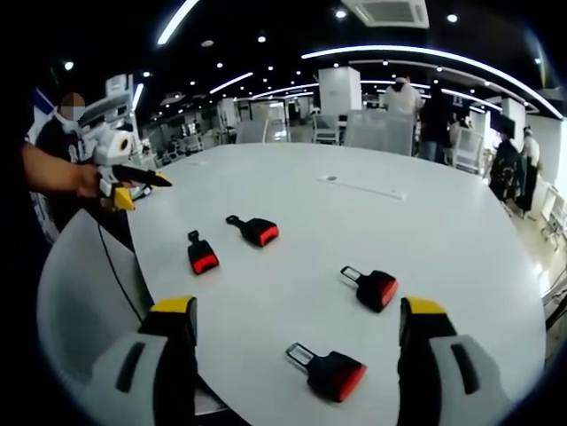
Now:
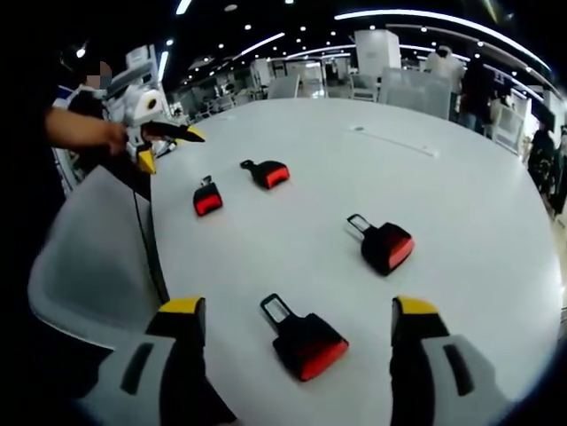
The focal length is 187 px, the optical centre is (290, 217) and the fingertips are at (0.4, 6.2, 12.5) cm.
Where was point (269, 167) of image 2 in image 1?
[260, 225]
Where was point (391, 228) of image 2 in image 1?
[378, 275]
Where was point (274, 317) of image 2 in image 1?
[300, 361]
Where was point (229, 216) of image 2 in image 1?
[227, 274]
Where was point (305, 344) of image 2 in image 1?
[336, 373]
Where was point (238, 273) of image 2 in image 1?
[254, 329]
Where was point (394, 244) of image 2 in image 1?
[383, 287]
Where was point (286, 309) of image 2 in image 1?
[309, 352]
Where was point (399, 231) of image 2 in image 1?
[385, 276]
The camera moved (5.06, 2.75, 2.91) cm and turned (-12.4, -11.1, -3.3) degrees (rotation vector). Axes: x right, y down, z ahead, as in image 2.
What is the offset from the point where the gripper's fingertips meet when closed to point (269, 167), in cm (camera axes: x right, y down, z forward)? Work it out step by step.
In image 1: (260, 225)
Lens distortion: small
Without the rotation = (260, 225) rotated by (12.4, 11.1, 3.3) degrees = (297, 184)
Shift in x = 297 - 269 = 28 px
Pixels from centre = 297 - 290 = 7 px
Depth = (focal length · move right - pixels from centre · move ahead) / shift = (187 · 5.06 - 7 · 2.91) / 28 = (946.22 - 20.37) / 28 = 925.85 / 28 = 33.1 cm
Right of the camera ≈ -3.7 cm
Down from the camera ≈ -9.2 cm
From the fingertips = (right, down, depth) - fingertips = (-3.7, -9.2, 33.1) - (0.4, 6.2, 12.5) = (-4.1, -15.4, 20.6) cm
Between the fingers? no
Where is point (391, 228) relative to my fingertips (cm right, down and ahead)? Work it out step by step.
In image 1: (378, 275)
Lens distortion: too large to triangulate
Depth by eye ≈ 18.4 cm
Right of the camera ≈ 11.1 cm
Down from the camera ≈ 1.2 cm
From the fingertips = (right, down, depth) - fingertips = (11.1, 1.2, 18.4) - (0.4, 6.2, 12.5) = (10.7, -5.0, 5.9) cm
Between the fingers? no
